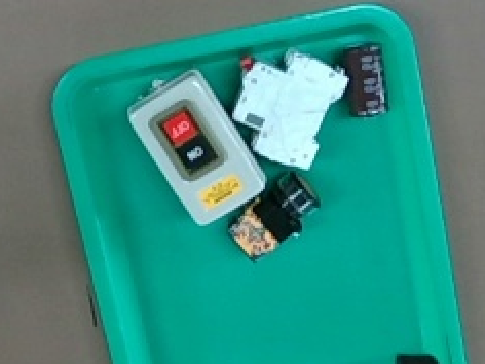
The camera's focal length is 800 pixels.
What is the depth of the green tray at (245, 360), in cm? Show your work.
Actual span ≈ 26.9 cm
Edge pixels: (92, 275), (440, 204)
Span in the image = sqrt((440 - 92)^2 + (275 - 204)^2) = 355 px
Depth = focal length * actual span / span in the image = 800 * 26.9 / 355 = 60.6 cm
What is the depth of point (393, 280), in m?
0.63
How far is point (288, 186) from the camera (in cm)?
59.1
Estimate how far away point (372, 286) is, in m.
0.63
